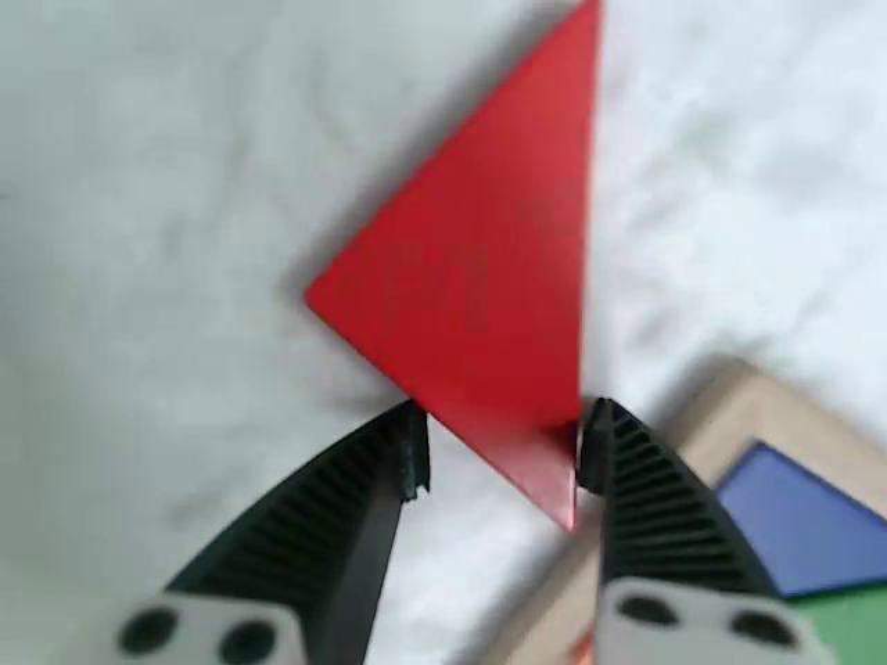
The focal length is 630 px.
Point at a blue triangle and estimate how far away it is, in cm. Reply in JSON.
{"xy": [818, 541], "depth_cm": 13.8}
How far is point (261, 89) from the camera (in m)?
0.117
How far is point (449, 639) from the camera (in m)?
0.149
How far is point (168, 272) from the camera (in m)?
0.128
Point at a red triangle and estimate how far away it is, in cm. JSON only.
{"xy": [453, 291], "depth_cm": 12.7}
